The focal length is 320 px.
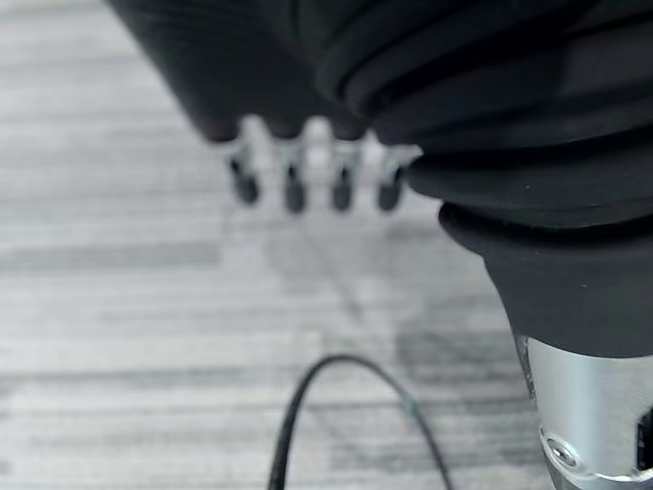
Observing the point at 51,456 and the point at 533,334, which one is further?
the point at 51,456

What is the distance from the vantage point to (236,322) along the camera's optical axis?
1.249 ft

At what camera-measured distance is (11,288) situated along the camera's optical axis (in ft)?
1.324

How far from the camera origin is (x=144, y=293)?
0.394m

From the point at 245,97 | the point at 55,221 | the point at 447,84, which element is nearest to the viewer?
the point at 447,84

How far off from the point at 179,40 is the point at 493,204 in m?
0.084

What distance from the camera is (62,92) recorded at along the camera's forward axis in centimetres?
44.6

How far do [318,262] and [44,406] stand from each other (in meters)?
0.368

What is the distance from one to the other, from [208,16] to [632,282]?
11.6 centimetres

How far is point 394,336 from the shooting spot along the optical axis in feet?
1.197

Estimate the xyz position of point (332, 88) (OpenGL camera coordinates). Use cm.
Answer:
(0.0, 4.4, -8.1)

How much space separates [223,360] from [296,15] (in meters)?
0.369

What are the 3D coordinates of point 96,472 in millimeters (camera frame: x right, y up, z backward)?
(-269, -237, -361)

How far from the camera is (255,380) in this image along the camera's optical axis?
0.368 meters

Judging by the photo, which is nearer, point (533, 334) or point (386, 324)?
point (533, 334)

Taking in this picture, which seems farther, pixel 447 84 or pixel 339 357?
pixel 339 357

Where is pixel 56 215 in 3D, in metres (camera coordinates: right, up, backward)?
(-0.362, 0.062, -0.418)

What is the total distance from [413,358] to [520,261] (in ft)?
0.974

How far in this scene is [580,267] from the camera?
0.258 ft

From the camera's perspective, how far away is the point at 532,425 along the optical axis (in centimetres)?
34.0

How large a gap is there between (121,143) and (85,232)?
0.127 metres

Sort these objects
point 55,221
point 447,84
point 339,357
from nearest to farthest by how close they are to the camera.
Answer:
1. point 447,84
2. point 339,357
3. point 55,221

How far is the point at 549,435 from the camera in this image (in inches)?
5.25
